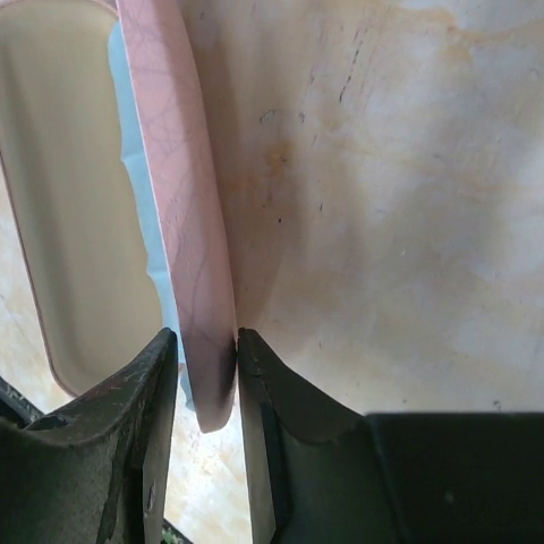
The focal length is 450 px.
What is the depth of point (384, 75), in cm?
13.0
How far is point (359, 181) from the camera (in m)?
0.141
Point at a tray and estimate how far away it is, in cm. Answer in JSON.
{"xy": [74, 193], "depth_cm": 18.6}
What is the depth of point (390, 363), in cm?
15.0
